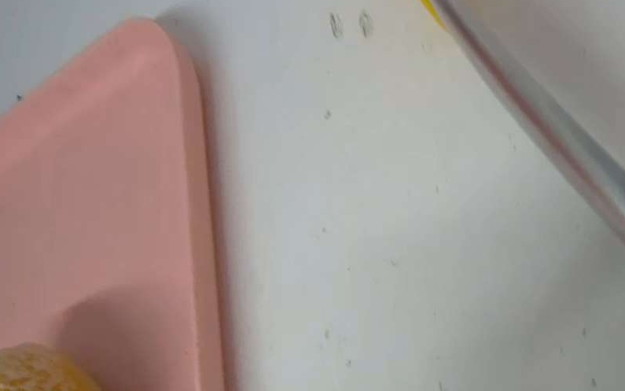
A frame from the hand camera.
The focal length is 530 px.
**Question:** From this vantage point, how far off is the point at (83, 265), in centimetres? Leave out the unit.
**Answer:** 25.2

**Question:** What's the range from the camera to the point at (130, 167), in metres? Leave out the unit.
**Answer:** 0.251

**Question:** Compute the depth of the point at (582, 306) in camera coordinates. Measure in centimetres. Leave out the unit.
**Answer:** 11.5

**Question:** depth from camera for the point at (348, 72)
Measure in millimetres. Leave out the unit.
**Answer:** 190

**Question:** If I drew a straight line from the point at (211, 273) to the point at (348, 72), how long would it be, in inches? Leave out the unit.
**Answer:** 3.1

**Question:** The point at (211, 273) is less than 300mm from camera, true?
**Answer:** yep

